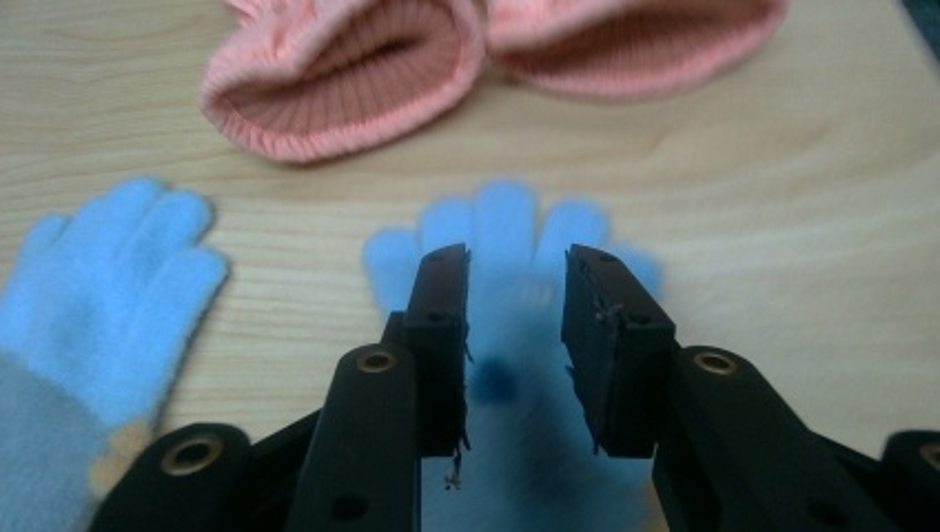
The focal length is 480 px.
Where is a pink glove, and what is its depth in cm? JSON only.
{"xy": [338, 72], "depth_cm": 16.7}
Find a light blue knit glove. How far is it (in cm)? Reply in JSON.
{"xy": [537, 484], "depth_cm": 10.9}
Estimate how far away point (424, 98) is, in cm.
17.4
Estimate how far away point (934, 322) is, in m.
0.13
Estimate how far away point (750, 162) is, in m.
0.16
